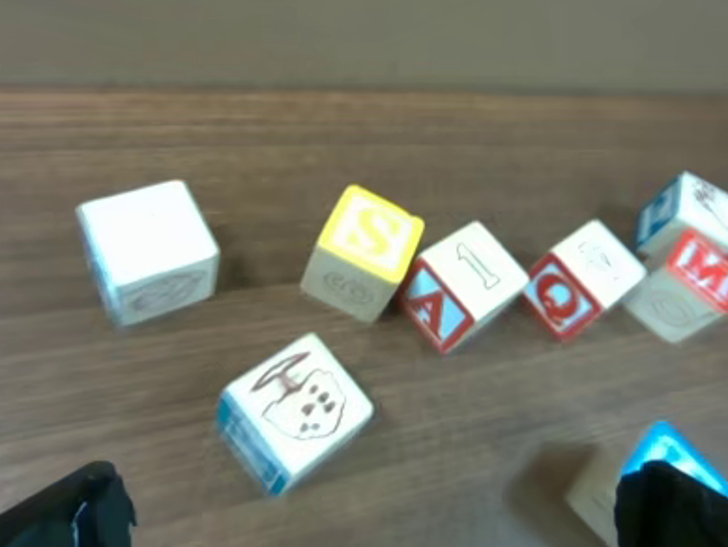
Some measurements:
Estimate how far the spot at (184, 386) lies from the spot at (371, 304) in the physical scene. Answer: 6.6 centimetres
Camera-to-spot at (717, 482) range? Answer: 18.3 centimetres
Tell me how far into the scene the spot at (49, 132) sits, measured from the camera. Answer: 22.7 centimetres
